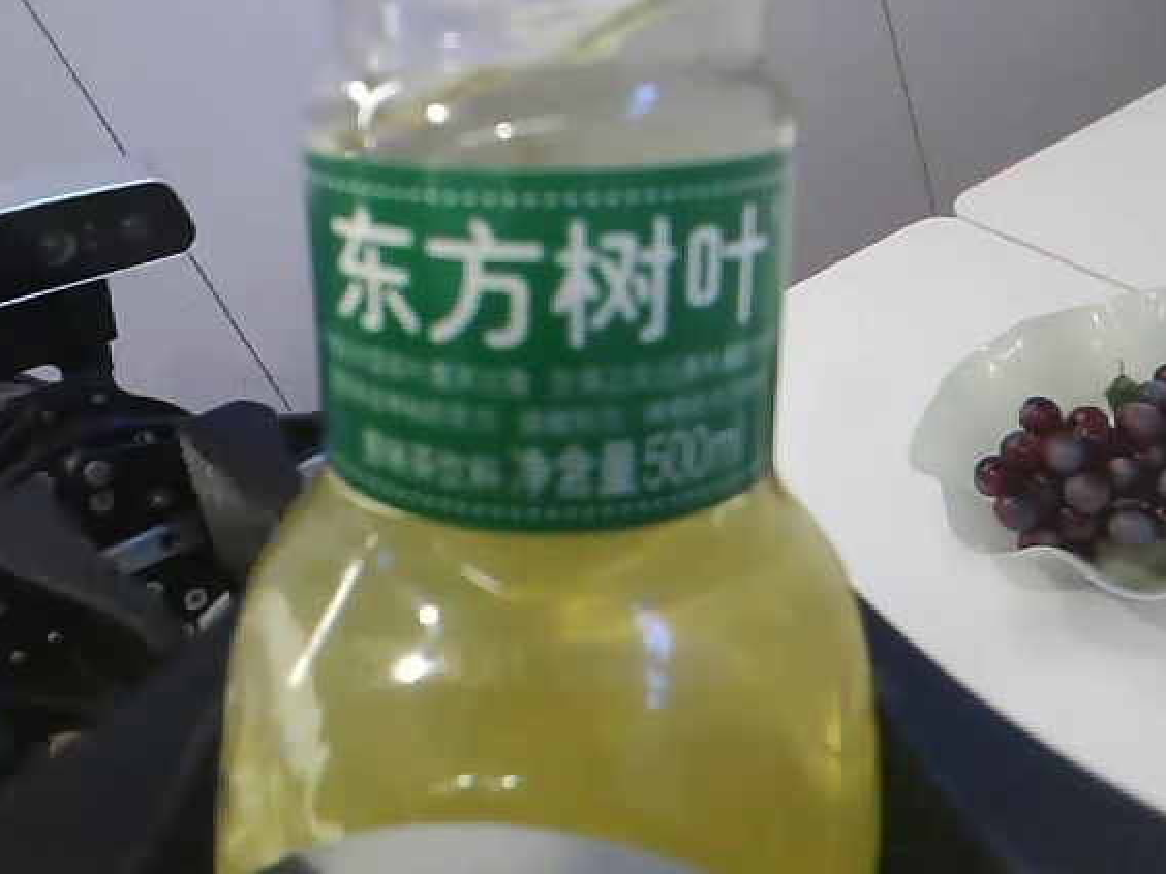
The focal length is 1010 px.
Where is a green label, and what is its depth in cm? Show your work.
Pixel: (550, 339)
Endpoints: (547, 173), (549, 530)
Span in the image = √((549 - 547)² + (530 - 173)²) = 357 px
Real span ≈ 2.6 cm
Distance = focal length · real span / span in the image = 1010 · 2.6 / 357 = 7.4 cm
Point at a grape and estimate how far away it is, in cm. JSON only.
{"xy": [1042, 416], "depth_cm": 49.6}
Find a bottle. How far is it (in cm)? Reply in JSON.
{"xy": [550, 664], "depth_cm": 7.4}
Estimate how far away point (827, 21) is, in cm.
117.8
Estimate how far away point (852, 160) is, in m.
1.253
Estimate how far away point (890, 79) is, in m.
1.228
